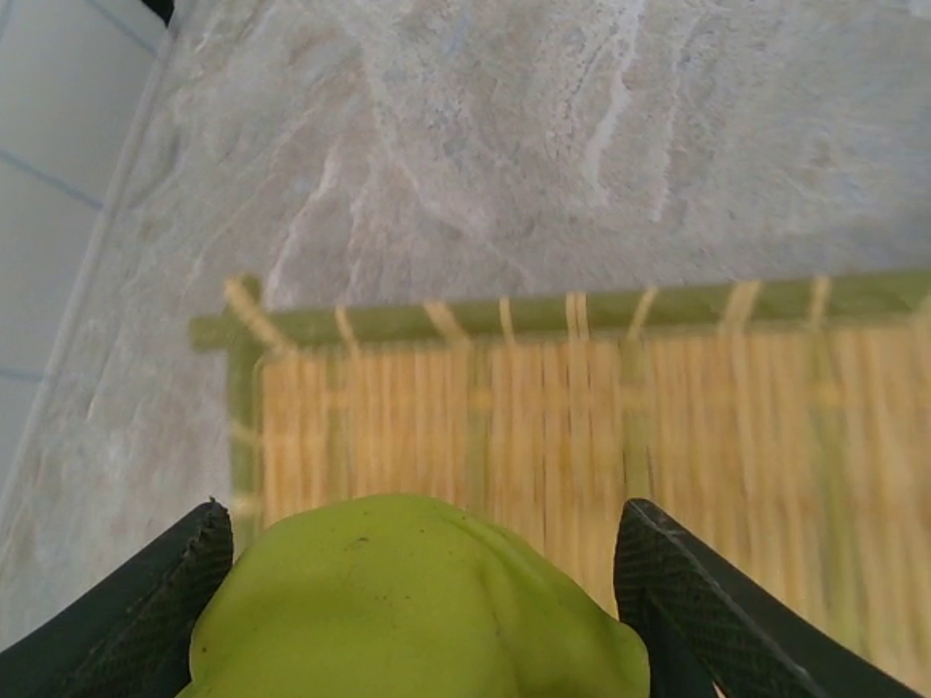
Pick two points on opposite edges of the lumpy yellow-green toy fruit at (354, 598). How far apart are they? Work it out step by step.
Real span: about 4.8 cm
Opposite edges: (214, 598), (589, 598)
Apparent span = 589 - 214 = 375 px
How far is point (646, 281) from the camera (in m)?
0.145
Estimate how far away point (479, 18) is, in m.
0.181
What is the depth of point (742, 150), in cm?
14.3
